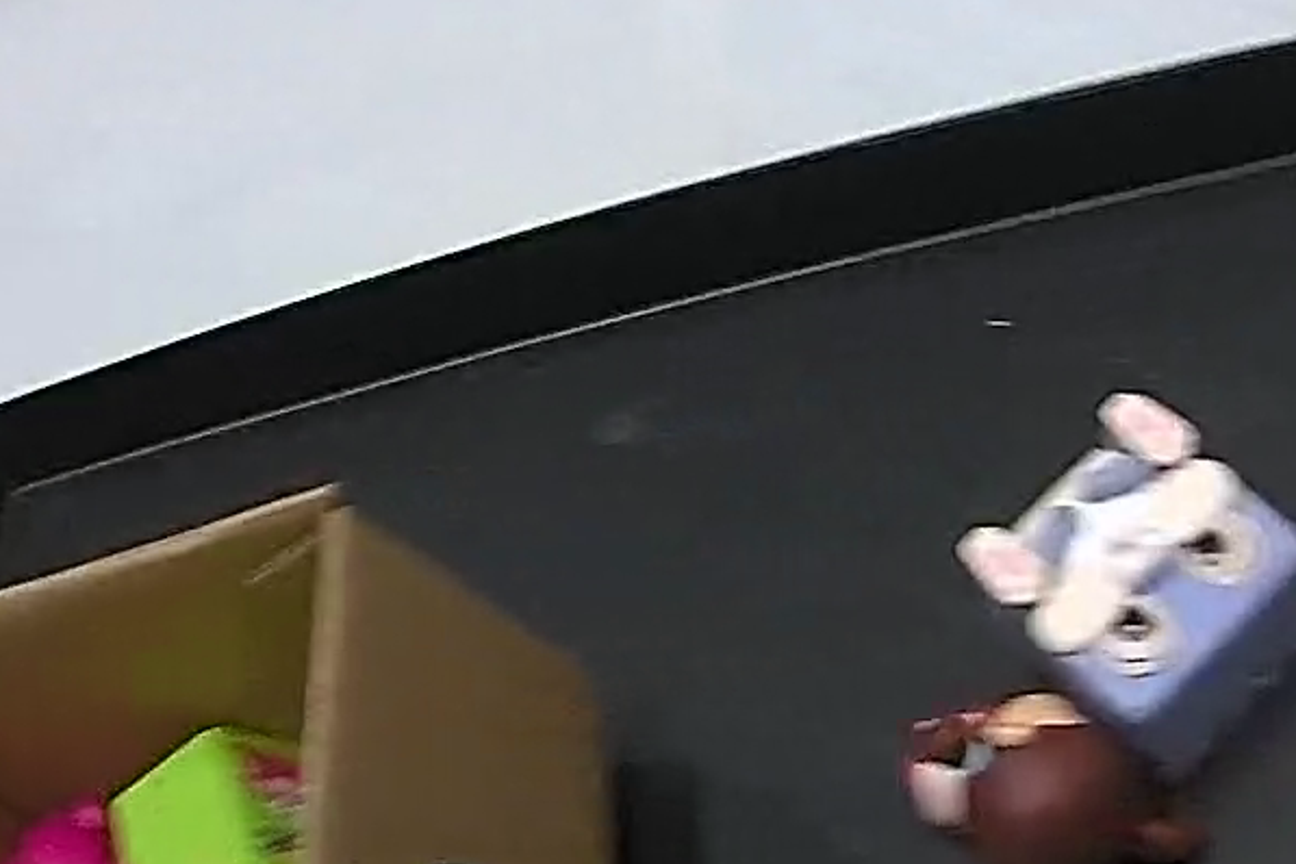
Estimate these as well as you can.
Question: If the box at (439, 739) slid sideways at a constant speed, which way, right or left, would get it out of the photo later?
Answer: right

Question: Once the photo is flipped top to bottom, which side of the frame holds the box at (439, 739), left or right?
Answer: left

